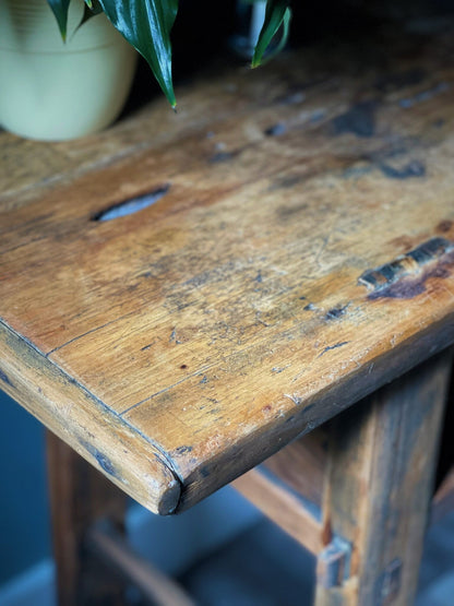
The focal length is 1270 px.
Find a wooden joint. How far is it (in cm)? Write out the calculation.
Pixel: (334, 563)
Edges: (326, 587), (342, 538)
Size in the image = √((342 − 326)² + (587 − 538)²) = 52 px
Actual size ≈ 5.5 cm
Depth = focal length × actual size ÷ size in the image = 1270 × 5.5 ÷ 52 = 134.3 cm
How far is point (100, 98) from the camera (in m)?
1.426
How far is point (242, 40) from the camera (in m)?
1.711
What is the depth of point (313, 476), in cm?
144.0
